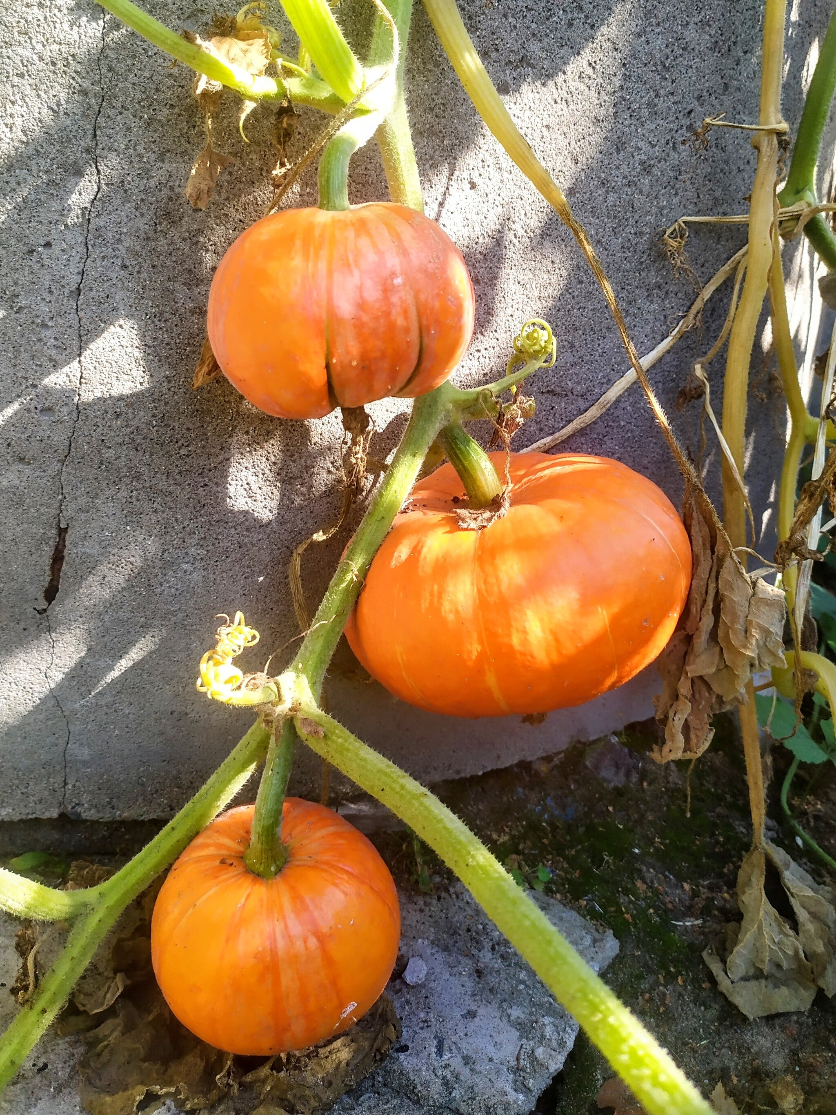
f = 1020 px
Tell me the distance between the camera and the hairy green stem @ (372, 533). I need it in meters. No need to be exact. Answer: around 0.57 m
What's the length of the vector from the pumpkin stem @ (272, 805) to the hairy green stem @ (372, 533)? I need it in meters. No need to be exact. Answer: around 0.16 m
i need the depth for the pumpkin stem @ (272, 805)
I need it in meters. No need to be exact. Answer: around 0.52 m
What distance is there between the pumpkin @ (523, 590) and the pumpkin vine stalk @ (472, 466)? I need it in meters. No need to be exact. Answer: around 0.08 m
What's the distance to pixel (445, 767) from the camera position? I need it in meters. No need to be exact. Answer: around 0.72 m
